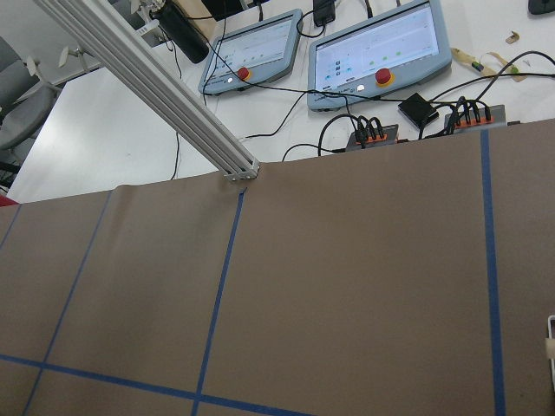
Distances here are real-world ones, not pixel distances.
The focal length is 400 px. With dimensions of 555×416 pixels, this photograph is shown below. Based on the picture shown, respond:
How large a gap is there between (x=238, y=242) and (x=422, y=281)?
0.31 meters

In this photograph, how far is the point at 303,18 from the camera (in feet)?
3.44

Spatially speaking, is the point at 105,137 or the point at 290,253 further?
the point at 105,137

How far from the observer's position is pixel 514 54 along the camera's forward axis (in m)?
0.71

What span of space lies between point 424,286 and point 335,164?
0.25 metres

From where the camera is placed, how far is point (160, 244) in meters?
0.78

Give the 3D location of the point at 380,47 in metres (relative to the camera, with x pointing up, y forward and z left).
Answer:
(0.337, 0.847, -0.215)

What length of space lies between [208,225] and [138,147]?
575mm

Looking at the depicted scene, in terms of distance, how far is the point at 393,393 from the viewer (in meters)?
0.46

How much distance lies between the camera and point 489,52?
73.9 centimetres

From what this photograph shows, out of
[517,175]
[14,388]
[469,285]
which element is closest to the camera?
[469,285]

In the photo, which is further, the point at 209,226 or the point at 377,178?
the point at 209,226

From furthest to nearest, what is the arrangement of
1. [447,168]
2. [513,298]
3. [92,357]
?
[92,357] > [447,168] > [513,298]

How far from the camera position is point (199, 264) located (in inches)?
27.81

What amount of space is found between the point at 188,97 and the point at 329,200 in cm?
26.5

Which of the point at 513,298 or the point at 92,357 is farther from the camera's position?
the point at 92,357

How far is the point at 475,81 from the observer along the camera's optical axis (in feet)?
2.38

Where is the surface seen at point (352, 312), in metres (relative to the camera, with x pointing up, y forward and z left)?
(-0.141, 0.532, -0.098)

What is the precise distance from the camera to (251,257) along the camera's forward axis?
658mm

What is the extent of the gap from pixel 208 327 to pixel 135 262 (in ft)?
0.82

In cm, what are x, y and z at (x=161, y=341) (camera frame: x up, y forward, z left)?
(-22.6, 66.9, 19.5)

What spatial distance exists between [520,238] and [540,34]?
17.81 inches

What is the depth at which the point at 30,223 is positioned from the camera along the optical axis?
1082 mm
